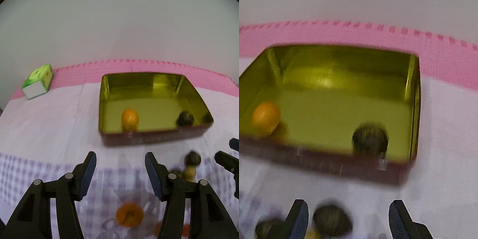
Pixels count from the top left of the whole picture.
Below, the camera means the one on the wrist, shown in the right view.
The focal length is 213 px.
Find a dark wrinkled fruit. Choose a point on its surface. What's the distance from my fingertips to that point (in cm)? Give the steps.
Where the fingertips would meet: pixel (349, 209), depth ~ 12.9 cm
Dark wrinkled fruit: pixel (370, 139), depth ~ 21.7 cm
Forward = object depth - fingertip depth = 21.7 - 12.9 = 8.8 cm
Right of the fingertips ~ 2.2 cm
Down from the fingertips ~ -4.8 cm
Total distance = sqrt(forward**2 + right**2 + down**2) = sqrt(8.8**2 + 2.2**2 + (-4.8)**2) = 10.3 cm
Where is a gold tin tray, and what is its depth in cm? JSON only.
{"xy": [315, 54], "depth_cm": 30.2}
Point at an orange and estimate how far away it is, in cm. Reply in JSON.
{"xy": [266, 118], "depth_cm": 24.3}
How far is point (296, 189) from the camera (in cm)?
21.9
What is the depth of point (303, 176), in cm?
22.7
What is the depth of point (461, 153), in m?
0.23
